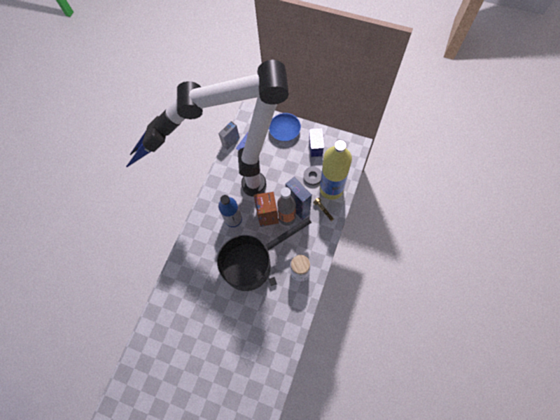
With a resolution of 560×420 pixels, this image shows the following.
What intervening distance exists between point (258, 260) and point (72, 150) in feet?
5.365

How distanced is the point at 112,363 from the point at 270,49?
163.1cm

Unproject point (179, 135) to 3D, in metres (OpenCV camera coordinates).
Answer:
(-0.598, -0.444, 2.422)

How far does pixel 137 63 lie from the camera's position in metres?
2.627

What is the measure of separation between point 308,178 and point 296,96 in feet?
1.856

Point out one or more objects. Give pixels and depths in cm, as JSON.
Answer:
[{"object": "pot", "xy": [250, 259], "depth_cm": 139.0}, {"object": "block", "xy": [316, 143], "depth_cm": 147.1}, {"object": "bottle", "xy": [286, 207], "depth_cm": 128.7}]

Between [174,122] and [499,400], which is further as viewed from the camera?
[499,400]

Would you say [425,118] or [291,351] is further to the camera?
[425,118]

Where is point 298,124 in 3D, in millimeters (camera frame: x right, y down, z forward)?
(71, -327, 1552)

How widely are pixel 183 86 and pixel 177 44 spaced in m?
1.807

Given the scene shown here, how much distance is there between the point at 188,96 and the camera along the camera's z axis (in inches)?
42.14

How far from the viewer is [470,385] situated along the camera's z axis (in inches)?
74.12

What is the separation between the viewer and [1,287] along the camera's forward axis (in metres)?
2.132

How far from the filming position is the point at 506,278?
2051 mm

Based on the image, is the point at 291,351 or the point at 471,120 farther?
the point at 471,120

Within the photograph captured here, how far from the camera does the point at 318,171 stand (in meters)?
1.483

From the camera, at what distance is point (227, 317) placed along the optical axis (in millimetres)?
1328

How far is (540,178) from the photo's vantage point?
2.238 metres
